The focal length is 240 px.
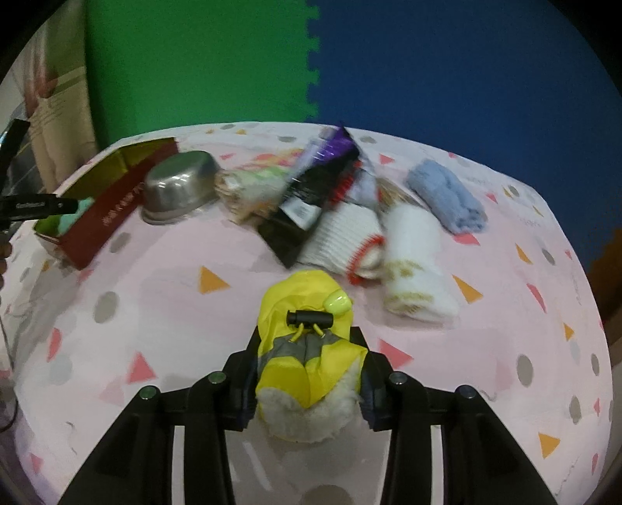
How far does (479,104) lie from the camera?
283 mm

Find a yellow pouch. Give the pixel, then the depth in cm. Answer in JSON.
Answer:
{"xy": [312, 350], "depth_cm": 9.0}

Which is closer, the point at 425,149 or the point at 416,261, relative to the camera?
the point at 416,261

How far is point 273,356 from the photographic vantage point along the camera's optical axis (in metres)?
0.085

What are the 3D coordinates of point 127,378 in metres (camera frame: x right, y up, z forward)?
(-0.127, -0.077, 0.120)

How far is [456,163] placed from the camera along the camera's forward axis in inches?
13.62

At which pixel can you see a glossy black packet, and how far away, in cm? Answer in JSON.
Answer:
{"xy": [308, 206], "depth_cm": 17.1}

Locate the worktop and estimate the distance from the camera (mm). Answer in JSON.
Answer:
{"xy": [156, 302], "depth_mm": 164}

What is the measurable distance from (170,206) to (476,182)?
45.4cm

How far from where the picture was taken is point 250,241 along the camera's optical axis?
0.208 meters

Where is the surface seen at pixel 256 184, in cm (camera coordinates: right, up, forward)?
(-4.2, 6.9, 18.6)

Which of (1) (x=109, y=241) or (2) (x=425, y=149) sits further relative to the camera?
(2) (x=425, y=149)

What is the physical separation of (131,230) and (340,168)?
9.37 inches

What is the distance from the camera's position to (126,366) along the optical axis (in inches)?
4.96

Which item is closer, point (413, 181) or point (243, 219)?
point (243, 219)

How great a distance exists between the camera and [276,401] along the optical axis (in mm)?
70

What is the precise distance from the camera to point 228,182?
181 mm

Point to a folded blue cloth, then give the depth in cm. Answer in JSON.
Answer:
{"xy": [447, 197], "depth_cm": 22.3}

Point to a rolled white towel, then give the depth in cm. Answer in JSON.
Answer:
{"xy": [417, 263], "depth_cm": 14.4}

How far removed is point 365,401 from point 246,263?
14.6 centimetres

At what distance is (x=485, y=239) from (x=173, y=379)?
326 millimetres

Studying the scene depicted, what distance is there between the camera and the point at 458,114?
1.045 ft
